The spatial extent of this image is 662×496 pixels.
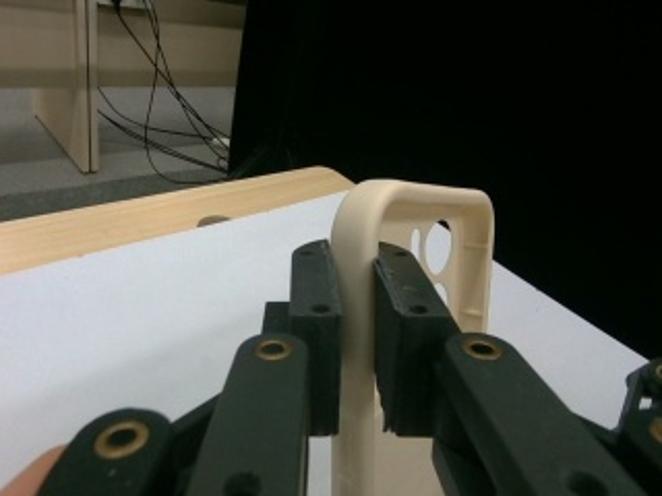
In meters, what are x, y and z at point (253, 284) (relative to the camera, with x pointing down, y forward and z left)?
(0.032, 0.394, 0.069)

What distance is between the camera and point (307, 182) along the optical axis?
2.033 ft

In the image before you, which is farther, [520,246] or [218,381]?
[520,246]

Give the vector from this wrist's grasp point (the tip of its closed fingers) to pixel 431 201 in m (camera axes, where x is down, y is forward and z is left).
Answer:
(-0.022, 0.031, -0.027)

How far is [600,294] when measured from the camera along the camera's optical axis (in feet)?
3.22

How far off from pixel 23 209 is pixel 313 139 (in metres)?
0.95

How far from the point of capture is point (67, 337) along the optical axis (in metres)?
0.29

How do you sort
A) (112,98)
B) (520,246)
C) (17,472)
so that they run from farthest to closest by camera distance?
(112,98) → (520,246) → (17,472)

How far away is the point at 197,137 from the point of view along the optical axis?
2.03 m

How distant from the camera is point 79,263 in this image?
0.35 metres

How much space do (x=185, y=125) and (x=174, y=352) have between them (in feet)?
6.46

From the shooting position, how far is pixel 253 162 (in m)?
1.50

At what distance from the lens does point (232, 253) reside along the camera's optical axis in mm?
419

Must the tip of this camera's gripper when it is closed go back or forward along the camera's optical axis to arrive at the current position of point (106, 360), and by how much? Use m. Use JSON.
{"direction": "forward", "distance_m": 0.177}

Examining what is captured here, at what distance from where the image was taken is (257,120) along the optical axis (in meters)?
1.43

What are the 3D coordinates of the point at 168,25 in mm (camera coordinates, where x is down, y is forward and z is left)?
(-753, 1488, 550)

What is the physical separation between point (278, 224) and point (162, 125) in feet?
5.86

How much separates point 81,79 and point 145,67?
214 millimetres

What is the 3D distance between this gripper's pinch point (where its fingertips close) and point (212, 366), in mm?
229

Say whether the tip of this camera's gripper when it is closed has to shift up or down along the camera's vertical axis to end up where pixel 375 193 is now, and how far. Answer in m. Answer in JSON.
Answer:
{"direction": "up", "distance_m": 0.021}

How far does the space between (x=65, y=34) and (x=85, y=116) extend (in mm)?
269

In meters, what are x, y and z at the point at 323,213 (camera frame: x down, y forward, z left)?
(-0.040, 0.521, 0.009)

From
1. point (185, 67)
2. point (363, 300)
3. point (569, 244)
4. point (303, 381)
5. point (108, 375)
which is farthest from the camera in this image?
point (185, 67)

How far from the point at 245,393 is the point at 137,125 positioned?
2180 mm

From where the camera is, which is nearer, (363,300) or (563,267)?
(363,300)

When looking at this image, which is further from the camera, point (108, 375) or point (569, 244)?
point (569, 244)

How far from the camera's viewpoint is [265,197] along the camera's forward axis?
558mm
